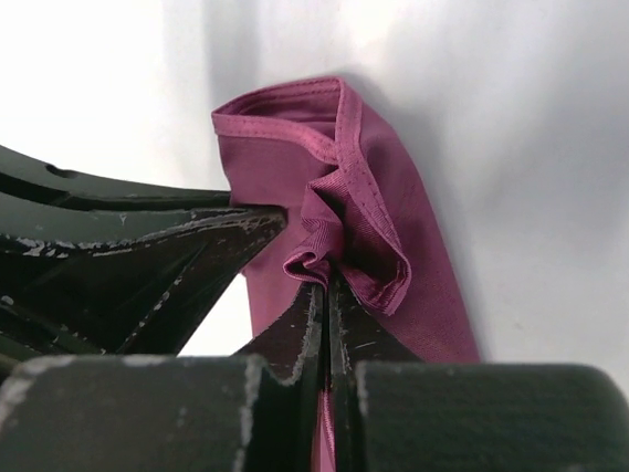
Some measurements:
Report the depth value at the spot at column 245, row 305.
0.232 meters
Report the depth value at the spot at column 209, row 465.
0.028 meters
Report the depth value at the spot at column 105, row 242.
0.120 meters
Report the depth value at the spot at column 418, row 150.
0.143 meters
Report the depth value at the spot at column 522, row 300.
0.135 meters
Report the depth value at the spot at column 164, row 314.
0.151 meters
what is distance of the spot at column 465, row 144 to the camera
0.132 meters
